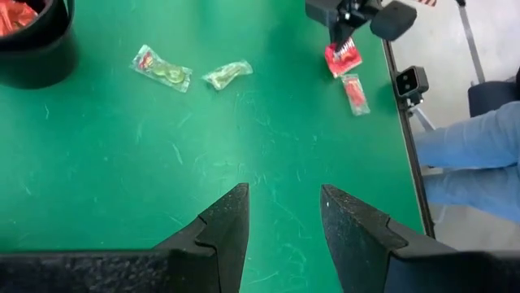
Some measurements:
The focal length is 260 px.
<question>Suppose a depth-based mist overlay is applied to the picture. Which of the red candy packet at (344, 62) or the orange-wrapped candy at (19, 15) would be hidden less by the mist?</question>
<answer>the orange-wrapped candy</answer>
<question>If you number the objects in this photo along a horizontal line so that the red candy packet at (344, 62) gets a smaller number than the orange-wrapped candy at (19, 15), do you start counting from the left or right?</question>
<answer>right</answer>
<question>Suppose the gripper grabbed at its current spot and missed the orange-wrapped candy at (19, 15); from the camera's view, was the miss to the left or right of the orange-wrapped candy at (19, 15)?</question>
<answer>right</answer>
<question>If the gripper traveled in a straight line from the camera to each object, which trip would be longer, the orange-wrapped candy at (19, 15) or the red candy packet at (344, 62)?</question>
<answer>the red candy packet</answer>
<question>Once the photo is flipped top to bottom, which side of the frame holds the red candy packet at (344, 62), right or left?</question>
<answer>right</answer>
